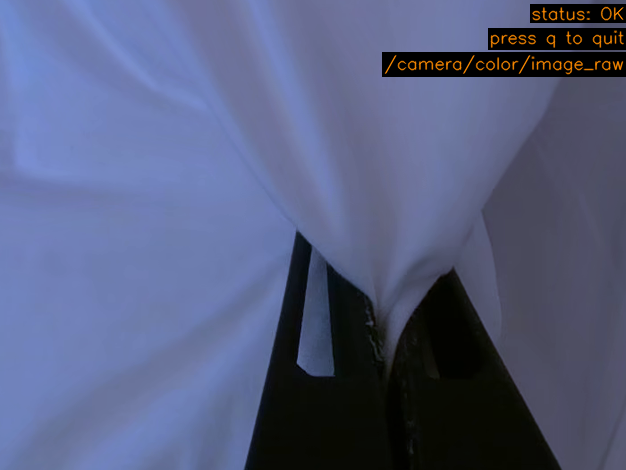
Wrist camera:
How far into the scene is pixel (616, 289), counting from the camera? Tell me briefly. Looking through the camera, pixel (616, 289) is about 7.6 in away.
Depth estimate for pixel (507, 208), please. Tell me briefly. Pixel (507, 208) has a depth from the camera of 7.8 in.
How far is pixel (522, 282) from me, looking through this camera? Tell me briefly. The range from the camera to pixel (522, 282) is 7.9 in.
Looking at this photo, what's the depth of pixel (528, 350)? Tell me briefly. The scene depth at pixel (528, 350) is 8.0 in.
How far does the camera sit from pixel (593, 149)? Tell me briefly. Pixel (593, 149) lies at roughly 7.5 in from the camera.
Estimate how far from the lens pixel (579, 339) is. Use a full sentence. As far as I can tell, pixel (579, 339) is 7.9 in from the camera.
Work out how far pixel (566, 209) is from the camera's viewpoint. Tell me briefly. The depth of pixel (566, 209) is 7.7 in.
